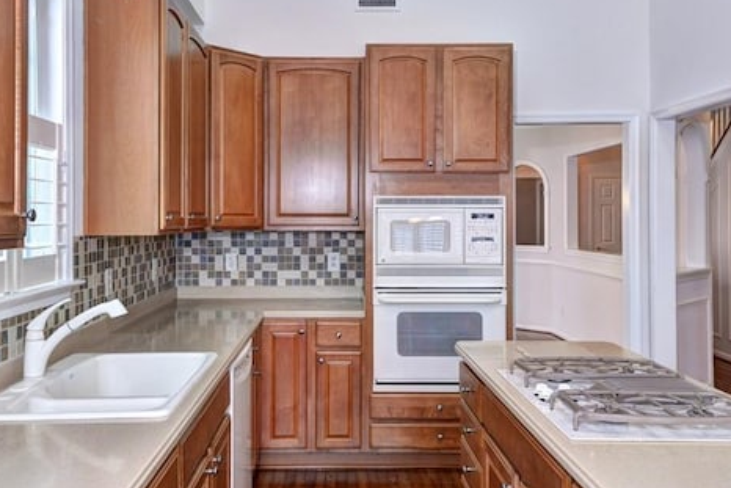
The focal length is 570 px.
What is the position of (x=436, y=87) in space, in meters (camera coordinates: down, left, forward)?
(-0.88, -0.40, 3.21)

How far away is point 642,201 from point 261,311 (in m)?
2.42

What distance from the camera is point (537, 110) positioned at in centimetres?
364

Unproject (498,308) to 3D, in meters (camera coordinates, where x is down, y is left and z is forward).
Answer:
(0.36, -0.73, 3.22)

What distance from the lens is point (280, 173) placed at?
11.1 ft

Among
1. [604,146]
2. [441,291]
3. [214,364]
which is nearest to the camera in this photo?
[214,364]

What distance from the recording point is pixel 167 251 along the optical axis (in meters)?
3.49

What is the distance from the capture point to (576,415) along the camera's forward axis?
1.38 metres

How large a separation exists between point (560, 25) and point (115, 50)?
8.91 feet

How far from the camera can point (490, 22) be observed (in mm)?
3642

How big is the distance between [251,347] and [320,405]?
2.23 ft

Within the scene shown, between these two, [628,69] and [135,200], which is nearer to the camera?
[135,200]

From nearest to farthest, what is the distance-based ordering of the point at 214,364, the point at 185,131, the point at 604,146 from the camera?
the point at 214,364 → the point at 185,131 → the point at 604,146

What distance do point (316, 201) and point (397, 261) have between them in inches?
24.4

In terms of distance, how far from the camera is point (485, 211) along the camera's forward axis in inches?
126

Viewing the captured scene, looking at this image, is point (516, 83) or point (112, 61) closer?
point (112, 61)

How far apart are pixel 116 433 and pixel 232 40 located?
9.44 ft

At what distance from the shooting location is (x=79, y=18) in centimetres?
218

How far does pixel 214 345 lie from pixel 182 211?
693 millimetres

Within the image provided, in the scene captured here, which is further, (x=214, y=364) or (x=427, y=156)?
(x=427, y=156)

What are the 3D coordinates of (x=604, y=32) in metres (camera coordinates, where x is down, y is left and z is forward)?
(-1.34, -1.50, 3.65)

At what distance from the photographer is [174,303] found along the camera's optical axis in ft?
11.6

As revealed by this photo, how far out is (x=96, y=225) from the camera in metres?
2.21
